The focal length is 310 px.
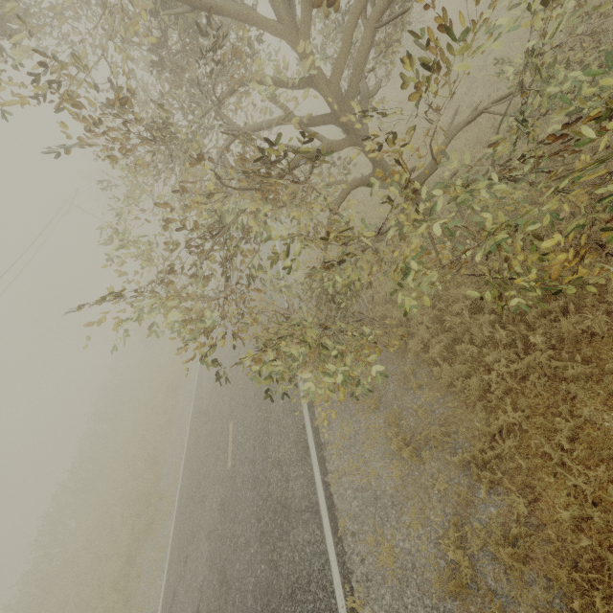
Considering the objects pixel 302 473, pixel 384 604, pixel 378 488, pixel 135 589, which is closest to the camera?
pixel 384 604

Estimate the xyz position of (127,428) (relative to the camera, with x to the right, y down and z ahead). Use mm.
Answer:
(-11802, 8068, 20250)

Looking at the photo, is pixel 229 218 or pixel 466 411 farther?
pixel 466 411

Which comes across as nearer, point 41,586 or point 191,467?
point 191,467

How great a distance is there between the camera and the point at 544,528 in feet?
15.3

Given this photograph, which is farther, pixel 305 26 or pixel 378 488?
pixel 378 488

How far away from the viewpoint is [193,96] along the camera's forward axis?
694 centimetres

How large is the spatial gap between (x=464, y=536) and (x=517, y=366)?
3058 millimetres

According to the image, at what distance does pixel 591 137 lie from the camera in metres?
2.81

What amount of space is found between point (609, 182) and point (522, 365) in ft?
11.0

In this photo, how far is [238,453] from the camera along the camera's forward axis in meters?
10.4

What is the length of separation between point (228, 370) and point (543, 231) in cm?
1240

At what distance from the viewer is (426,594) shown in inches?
203

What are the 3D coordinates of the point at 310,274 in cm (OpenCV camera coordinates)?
(12, -86, 818)

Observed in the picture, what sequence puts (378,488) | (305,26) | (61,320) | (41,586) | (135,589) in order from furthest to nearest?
(61,320), (41,586), (135,589), (378,488), (305,26)

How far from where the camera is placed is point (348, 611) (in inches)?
227

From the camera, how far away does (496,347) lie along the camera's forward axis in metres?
6.53

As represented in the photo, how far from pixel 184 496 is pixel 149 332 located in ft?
36.4

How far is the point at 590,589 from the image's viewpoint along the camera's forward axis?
13.1ft

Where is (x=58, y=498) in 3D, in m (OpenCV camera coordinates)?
(-17.25, 13.38, 21.36)

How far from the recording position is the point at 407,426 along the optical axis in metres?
6.88
